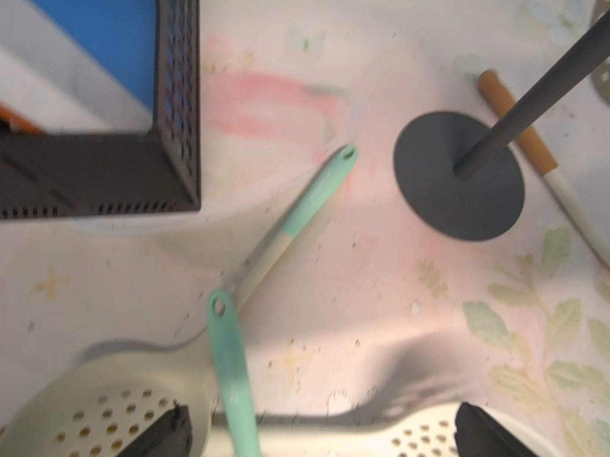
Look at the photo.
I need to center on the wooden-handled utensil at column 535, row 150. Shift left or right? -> right
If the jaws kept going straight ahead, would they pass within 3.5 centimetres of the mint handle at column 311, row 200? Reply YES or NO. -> YES
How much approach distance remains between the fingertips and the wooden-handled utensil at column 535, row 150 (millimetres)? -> 250 millimetres
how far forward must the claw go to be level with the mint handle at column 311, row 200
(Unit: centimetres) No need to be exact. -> 18 centimetres
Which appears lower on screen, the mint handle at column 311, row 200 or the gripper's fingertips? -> the gripper's fingertips
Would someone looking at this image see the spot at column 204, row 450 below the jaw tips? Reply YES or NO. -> YES
